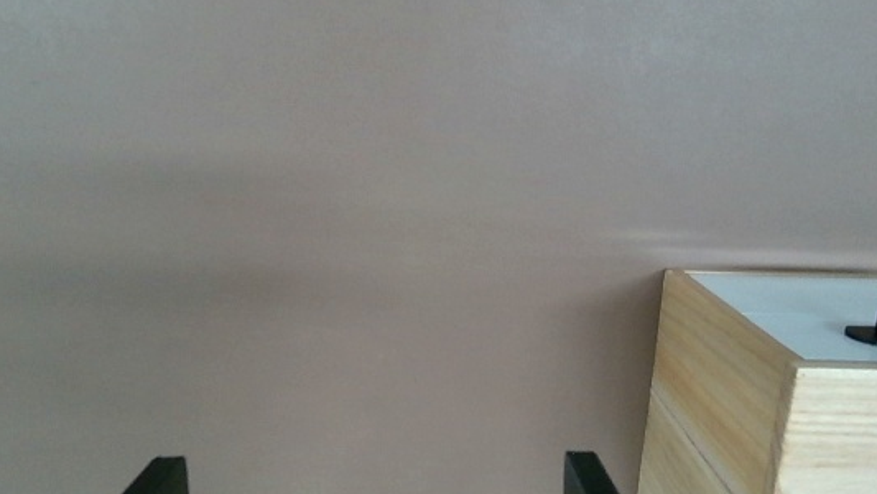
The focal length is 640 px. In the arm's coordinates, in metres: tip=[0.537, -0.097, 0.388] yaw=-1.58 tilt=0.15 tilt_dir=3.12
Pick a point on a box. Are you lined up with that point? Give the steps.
Box: at (793, 435)
Spot straight below the gripper: (408, 189)
Error right in the picture ≈ 0.228 m
Error up in the picture ≈ -0.113 m
Picture right, in the arm's axes = (cos(yaw), sin(yaw)) = (cos(-1.58), sin(-1.58)) = (-0.009, -1.000)
Picture up, in the arm's axes = (-sin(yaw), cos(yaw)) = (1.000, -0.009)
Move = error right × picture right + error up × picture up = 0.228 × (-0.009, -1.000) + (-0.113) × (1.000, -0.009) = (-0.115, -0.227) m
New position = tip + move = (0.537, -0.097) + (-0.115, -0.227) = (0.422, -0.324) m
Distance to move = √((-0.115)² + (-0.227)²) = 0.254 m
Lined up (within 0.02 m)? 0.254 ≥ 0.02, so no
